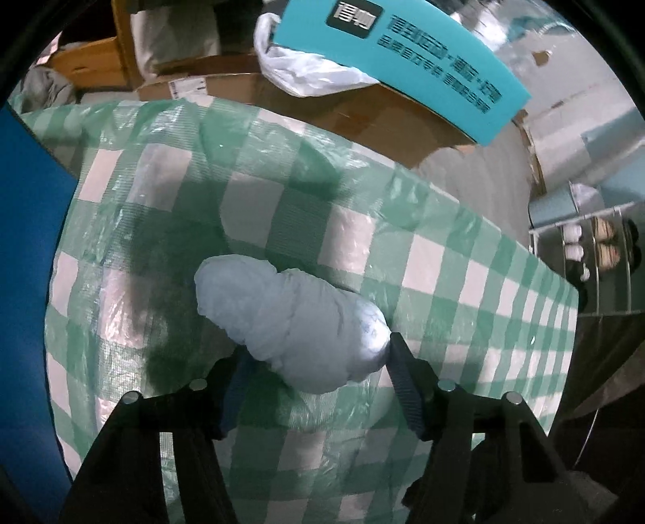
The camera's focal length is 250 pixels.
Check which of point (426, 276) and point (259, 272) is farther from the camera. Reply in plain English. Point (426, 276) sits farther back.
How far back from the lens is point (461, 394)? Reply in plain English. Around 0.07 meters.
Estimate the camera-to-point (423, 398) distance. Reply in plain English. It's 0.07 meters away.
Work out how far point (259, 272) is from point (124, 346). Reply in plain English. Around 0.08 meters, point to point.
